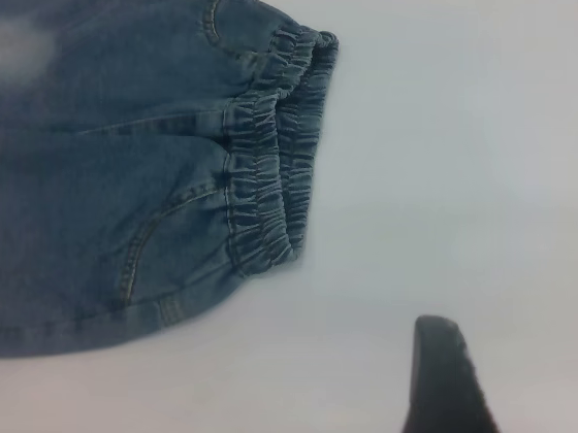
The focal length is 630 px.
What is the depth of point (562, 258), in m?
0.454
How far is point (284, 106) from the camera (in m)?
0.536
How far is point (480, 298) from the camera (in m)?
0.443
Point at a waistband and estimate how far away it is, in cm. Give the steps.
Location: (269, 160)
Endpoints: (232, 143), (314, 158)
Size in the image = √((314 − 232)² + (158 − 143)²) = 83 px
Physical size ≈ 6.8 cm
Depth = focal length × physical size ÷ size in the image = 630 × 6.8 ÷ 83 = 51.6 cm
